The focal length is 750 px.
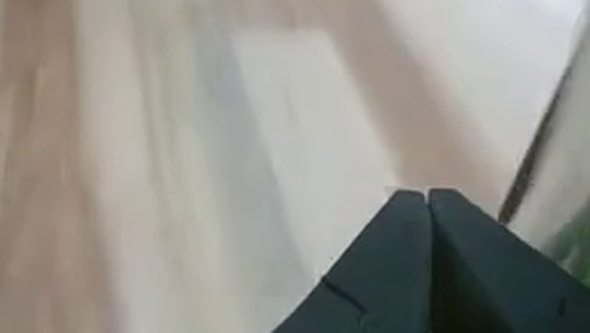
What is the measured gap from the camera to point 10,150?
24.2 cm

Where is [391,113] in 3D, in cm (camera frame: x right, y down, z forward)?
(3.8, -2.1, 28.5)

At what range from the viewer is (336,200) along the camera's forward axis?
245mm

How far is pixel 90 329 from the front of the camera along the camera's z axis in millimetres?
198

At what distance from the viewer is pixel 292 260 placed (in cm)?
22.5

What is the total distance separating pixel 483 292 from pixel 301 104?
0.211m

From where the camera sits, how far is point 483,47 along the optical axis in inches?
13.07

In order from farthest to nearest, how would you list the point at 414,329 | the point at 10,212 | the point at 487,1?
the point at 487,1
the point at 10,212
the point at 414,329

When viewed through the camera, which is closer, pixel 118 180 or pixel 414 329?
pixel 414 329

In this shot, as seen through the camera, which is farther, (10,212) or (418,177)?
(418,177)

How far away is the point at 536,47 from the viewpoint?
13.34 inches

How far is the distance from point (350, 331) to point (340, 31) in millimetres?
269

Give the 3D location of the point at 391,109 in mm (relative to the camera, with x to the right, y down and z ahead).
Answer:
(38, -23, 287)

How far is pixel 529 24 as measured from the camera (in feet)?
1.168

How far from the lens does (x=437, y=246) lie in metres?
0.087

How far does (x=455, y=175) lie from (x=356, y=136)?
0.126ft

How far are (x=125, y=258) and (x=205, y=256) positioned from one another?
0.022m

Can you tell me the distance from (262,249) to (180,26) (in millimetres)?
123

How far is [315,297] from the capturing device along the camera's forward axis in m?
0.074

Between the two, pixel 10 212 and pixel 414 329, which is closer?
pixel 414 329

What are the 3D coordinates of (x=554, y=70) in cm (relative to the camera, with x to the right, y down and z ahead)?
(11.8, -4.4, 32.7)

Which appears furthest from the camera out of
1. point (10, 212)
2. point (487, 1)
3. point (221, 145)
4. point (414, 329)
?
point (487, 1)
